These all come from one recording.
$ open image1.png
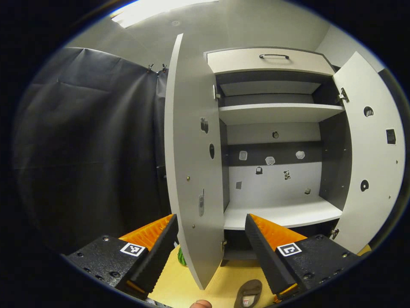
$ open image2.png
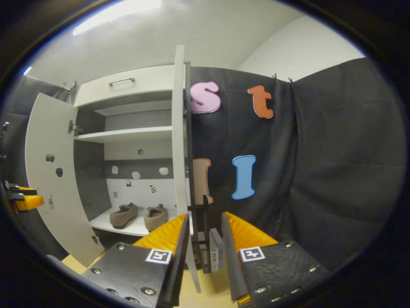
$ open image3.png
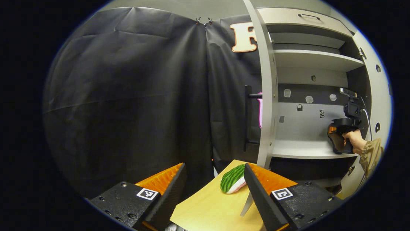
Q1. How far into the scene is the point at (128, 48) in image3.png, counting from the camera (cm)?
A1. Roughly 36.8 cm.

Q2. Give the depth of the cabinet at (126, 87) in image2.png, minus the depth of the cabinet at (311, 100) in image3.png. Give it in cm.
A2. -6.2 cm.

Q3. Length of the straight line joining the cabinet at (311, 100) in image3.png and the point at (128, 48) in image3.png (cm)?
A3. Roughly 97.5 cm.

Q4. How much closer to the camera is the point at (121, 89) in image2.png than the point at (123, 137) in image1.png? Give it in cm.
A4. 20.0 cm.

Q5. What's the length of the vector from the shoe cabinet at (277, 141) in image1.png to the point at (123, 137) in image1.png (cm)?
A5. Roughly 75.1 cm.

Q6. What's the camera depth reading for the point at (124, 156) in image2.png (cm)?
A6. Roughly 66.9 cm.

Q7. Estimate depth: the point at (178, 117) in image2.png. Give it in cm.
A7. Roughly 17.5 cm.

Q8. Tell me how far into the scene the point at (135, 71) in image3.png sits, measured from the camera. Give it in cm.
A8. Roughly 42.4 cm.

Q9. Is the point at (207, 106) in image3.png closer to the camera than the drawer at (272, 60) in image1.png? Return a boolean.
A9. False

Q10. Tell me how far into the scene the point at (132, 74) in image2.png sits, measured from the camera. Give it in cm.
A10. Roughly 38.9 cm.

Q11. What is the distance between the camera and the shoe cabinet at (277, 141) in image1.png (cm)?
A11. Roughly 59.6 cm.

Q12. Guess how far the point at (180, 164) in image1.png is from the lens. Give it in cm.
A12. Roughly 18.5 cm.

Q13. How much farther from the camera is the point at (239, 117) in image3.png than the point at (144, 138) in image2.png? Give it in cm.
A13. 19.0 cm.

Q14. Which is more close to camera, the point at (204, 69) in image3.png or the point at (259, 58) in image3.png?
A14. The point at (259, 58) in image3.png.

